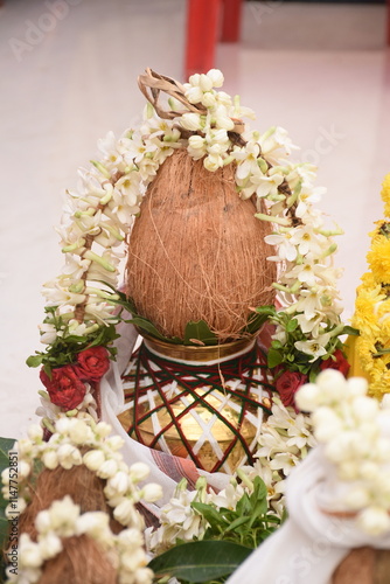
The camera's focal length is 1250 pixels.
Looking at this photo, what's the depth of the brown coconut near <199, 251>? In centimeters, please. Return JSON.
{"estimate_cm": 84.3}
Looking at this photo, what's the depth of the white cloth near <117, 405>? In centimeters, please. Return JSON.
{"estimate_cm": 87.9}
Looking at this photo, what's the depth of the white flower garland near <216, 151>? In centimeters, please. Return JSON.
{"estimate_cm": 82.6}
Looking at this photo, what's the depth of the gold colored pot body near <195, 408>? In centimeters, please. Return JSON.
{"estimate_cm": 86.3}
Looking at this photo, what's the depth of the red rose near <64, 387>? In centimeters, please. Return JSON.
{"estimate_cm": 86.7}
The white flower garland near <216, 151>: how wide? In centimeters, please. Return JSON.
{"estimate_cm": 17.5}
